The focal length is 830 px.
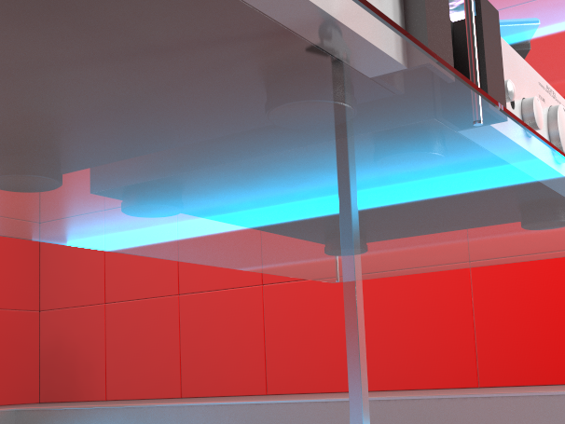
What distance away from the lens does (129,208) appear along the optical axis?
72 cm

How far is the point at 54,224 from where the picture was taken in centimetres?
77

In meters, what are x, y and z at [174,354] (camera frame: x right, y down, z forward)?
(-0.52, 0.70, 4.02)

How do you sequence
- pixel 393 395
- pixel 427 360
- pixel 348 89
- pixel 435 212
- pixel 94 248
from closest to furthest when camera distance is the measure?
pixel 348 89, pixel 435 212, pixel 94 248, pixel 393 395, pixel 427 360

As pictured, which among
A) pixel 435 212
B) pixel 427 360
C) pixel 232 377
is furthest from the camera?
pixel 232 377

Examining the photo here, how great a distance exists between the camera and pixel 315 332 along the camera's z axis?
11.8ft

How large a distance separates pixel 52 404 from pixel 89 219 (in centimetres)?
338

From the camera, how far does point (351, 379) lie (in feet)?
4.50

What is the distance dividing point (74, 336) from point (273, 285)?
1.30m

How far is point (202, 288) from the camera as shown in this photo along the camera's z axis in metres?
3.98

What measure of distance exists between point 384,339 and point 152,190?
9.36 ft

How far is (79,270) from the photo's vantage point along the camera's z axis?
4.46m

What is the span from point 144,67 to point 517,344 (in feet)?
9.56

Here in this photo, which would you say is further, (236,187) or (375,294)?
(375,294)

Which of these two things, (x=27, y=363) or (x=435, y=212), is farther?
(x=27, y=363)

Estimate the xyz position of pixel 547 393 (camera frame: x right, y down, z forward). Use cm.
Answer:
(73, 50, 223)

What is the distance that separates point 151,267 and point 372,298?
1.26m

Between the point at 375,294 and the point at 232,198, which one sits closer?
the point at 232,198

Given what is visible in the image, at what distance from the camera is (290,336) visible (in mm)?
3667

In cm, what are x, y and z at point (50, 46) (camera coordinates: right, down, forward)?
(-10, -7, 38)

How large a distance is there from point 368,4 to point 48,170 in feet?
1.02

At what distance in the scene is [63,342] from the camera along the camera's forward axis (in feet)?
14.6

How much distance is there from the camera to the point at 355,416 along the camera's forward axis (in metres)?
1.36
